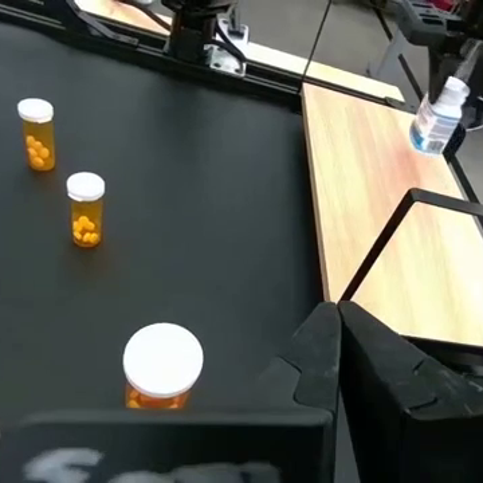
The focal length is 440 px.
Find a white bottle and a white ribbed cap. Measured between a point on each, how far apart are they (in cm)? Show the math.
White bottle: at (439, 116), depth ≈ 51.4 cm
White ribbed cap: at (164, 357), depth ≈ 25.2 cm
Offset in the image plane ≈ 33.1 cm
Depth offset = 51.4 − 25.2 = 26.2 cm
Straight-line distance = √(offset in the image plane² + depth offset²) = √(33.1² + 26.2²) = 42.2 cm
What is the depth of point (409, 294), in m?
0.384
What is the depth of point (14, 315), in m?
0.307
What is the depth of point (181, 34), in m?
0.576
